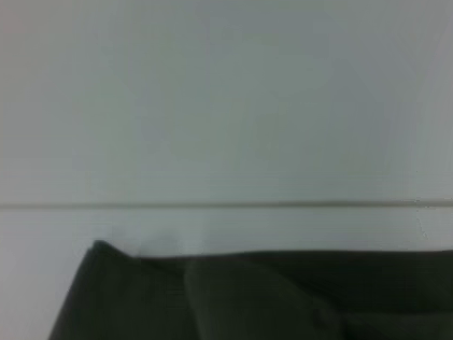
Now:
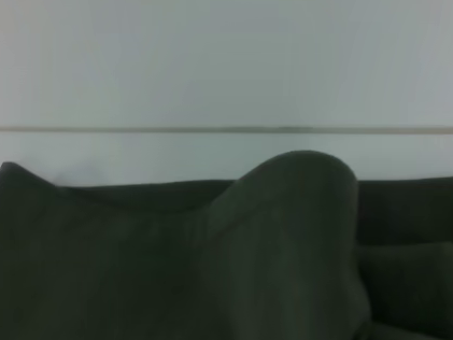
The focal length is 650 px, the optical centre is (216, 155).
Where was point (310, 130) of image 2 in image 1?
[350, 204]
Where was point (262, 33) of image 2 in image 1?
[309, 113]
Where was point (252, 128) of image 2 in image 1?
[300, 203]
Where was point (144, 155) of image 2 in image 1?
[210, 228]
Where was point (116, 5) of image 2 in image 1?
[186, 91]
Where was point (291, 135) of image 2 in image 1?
[333, 208]
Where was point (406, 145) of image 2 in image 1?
[433, 218]
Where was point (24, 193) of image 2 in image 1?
[111, 268]
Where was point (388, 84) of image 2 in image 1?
[419, 159]
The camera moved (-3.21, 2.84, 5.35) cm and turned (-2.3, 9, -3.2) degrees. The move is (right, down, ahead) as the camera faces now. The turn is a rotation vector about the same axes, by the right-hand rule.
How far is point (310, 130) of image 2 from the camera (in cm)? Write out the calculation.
Match in image 1: (350, 204)
Lens distortion: small
Corrected for the turn = (350, 204) rotated by (2.3, -9, 3.2) degrees = (244, 182)
Shift in x = 244 - 310 = -66 px
Pixels from centre = 244 - 216 = 28 px
Depth = (focal length * move right - pixels from centre * move ahead) / shift = (650 * (-3.21) - 28 * 5.35) / (-66) = (-2086.5 - 149.8) / (-66) = -2236.3 / (-66) = 33.9 cm
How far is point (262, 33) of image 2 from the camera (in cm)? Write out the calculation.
Match in image 1: (309, 113)
Lens distortion: small
Corrected for the turn = (309, 113) rotated by (2.3, -9, 3.2) degrees = (209, 90)
Shift in y = 90 - 33 = 57 px
Pixels from centre = 90 - 155 = -65 px
Depth = (focal length * move down - pixels from centre * move ahead) / shift = (650 * 2.84 - (-65) * 5.35) / 57 = (1846 - (-347.75)) / 57 = 2193.75 / 57 = 38.5 cm
